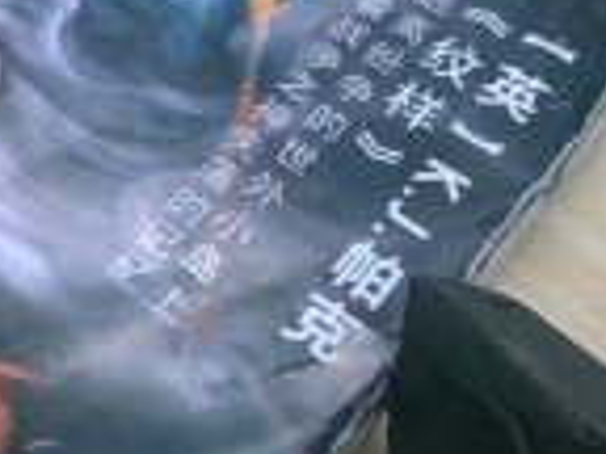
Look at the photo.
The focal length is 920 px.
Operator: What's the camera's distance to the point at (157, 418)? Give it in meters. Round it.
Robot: The point at (157, 418) lies at roughly 0.11 meters from the camera.
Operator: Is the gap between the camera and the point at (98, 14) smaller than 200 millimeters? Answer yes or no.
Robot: Yes
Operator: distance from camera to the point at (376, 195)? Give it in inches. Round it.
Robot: The point at (376, 195) is at a depth of 5 inches.
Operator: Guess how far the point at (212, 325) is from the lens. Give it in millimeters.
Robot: From where the picture was taken, the point at (212, 325) is about 113 millimeters away.
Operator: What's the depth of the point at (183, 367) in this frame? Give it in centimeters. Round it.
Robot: From the viewpoint of this photo, the point at (183, 367) is 11 centimeters away.
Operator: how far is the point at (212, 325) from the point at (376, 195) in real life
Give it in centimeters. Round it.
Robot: Measured in 3D, the distance from the point at (376, 195) to the point at (212, 325) is 3 centimeters.
